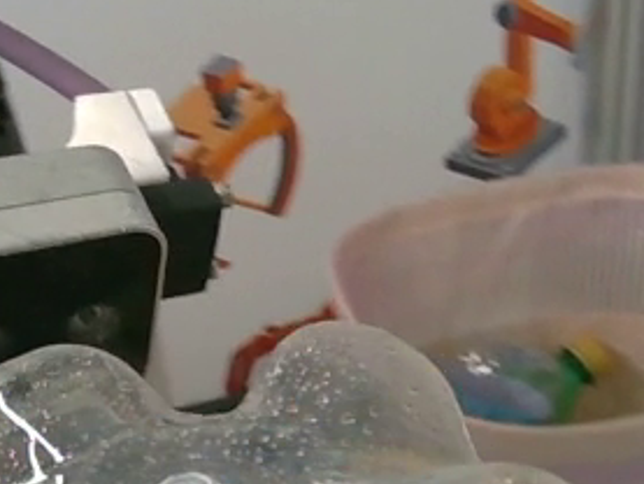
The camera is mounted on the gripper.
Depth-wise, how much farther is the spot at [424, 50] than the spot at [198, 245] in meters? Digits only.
0.658
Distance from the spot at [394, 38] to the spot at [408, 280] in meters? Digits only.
0.274
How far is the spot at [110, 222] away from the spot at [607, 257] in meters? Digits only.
0.536
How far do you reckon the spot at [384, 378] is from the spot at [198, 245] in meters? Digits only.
0.061
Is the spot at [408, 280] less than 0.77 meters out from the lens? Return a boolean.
true
